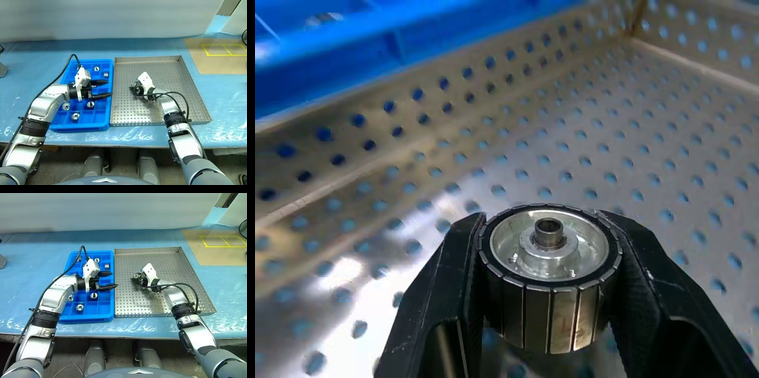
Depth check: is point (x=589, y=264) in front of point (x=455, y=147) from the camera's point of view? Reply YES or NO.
YES

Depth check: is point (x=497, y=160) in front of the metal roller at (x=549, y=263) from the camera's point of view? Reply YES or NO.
NO

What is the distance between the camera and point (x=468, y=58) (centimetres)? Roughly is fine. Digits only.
16

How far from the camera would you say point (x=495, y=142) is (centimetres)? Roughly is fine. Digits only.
17

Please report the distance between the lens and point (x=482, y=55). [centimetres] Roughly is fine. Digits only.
17

